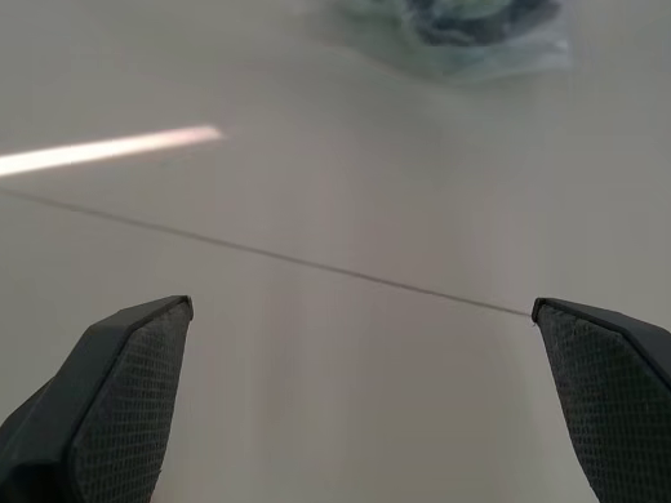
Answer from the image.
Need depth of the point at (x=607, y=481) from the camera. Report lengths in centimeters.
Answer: 7.7cm
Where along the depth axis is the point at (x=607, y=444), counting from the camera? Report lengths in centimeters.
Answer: 7.7cm
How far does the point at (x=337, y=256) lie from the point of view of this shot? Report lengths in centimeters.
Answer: 25.9cm
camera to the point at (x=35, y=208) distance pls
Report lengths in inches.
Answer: 10.0in
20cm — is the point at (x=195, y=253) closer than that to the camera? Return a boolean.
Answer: false
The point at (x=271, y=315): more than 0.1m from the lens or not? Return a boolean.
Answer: true
